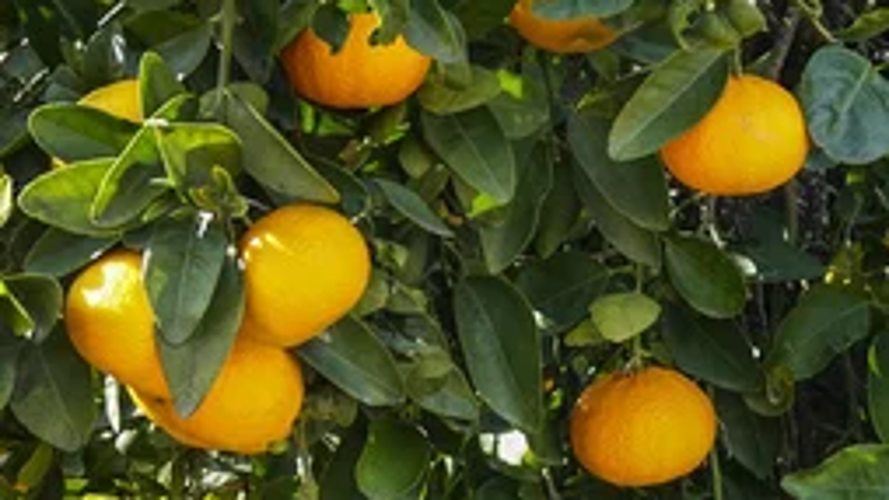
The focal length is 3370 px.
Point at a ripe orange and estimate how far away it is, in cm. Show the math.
Location: (743, 141)
Edges: (677, 176), (799, 113)
Apparent span = √((799 - 677)² + (176 - 113)²) = 137 px
Actual span ≈ 6.5 cm
Distance from the camera = focal length · actual span / apparent span = 3370 · 6.5 / 137 = 159.9 cm
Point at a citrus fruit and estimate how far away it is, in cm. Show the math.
Location: (236, 403)
Edges: (159, 424), (302, 379)
Apparent span = √((302 - 159)² + (424 - 379)²) = 150 px
Actual span ≈ 6.7 cm
Distance from the camera = focal length · actual span / apparent span = 3370 · 6.7 / 150 = 150.5 cm
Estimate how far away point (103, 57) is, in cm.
155.6
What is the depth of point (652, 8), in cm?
159.9
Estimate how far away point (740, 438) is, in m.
1.81
